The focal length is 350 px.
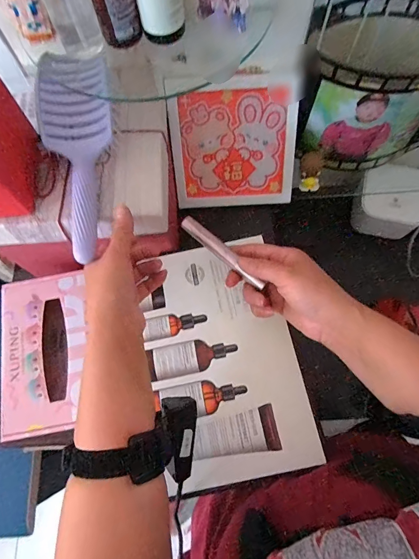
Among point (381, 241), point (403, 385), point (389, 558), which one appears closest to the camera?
point (389, 558)

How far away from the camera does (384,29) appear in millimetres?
473

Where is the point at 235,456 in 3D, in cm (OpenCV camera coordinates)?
(2.7, 18.5, 36.2)

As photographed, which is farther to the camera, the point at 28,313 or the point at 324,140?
the point at 324,140

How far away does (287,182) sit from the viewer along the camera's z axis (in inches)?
20.88

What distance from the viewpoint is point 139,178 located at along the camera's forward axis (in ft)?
1.226

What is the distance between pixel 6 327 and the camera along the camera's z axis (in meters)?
0.412

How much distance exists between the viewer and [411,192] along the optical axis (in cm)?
63.0

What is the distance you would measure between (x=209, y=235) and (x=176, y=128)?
0.672ft

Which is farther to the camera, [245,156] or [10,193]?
[245,156]

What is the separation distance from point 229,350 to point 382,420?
170 mm

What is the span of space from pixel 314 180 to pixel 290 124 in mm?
100

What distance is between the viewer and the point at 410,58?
1.606ft

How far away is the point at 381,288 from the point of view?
0.696m

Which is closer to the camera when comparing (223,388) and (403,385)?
(403,385)

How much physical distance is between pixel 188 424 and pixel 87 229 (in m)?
0.212

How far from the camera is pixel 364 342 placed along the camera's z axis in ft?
0.971

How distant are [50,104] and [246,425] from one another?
392 mm

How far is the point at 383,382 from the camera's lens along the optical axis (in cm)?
30.0

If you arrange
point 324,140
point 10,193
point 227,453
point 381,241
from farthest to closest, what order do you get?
point 381,241
point 324,140
point 227,453
point 10,193

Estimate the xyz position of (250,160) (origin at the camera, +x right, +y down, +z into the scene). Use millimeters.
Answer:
(61, -179, 519)

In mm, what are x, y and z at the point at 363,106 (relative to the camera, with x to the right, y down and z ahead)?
(196, -221, 442)

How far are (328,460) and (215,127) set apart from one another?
44.0cm
